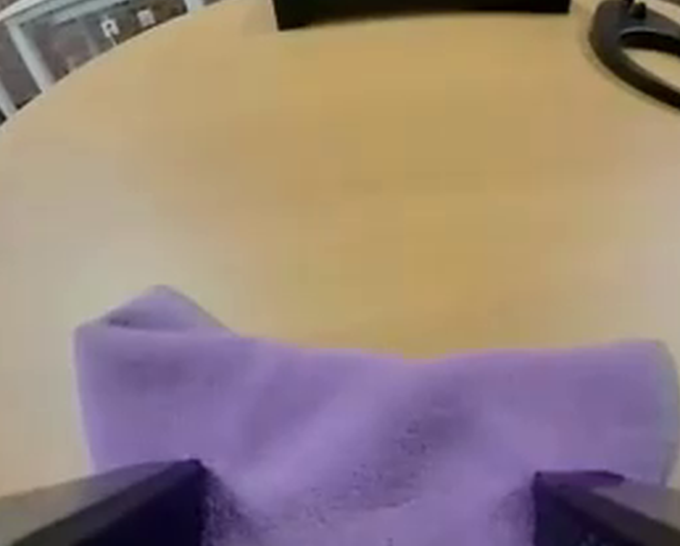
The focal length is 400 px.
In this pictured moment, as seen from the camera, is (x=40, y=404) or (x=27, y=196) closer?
(x=40, y=404)

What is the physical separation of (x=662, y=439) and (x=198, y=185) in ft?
0.681

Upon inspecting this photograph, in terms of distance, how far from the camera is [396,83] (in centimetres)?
21.0

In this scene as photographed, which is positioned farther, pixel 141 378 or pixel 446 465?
pixel 141 378

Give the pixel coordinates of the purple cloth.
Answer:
(365,481)

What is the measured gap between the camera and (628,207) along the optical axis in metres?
0.144

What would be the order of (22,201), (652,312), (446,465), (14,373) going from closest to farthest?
(446,465)
(652,312)
(14,373)
(22,201)

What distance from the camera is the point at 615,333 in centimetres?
11.8

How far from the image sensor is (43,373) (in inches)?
5.55

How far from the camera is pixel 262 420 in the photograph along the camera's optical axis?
4.35 inches

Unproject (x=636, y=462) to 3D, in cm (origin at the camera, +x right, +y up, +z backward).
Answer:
(8.7, -5.7, -9.3)

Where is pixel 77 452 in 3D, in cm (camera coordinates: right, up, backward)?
(-9.4, -6.3, -12.2)

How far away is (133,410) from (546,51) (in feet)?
0.946

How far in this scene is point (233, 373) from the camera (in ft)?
0.384

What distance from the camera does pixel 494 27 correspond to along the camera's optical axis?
237 mm

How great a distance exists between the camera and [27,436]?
0.127 meters

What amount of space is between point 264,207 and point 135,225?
0.211ft

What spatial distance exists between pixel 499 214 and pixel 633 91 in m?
0.140
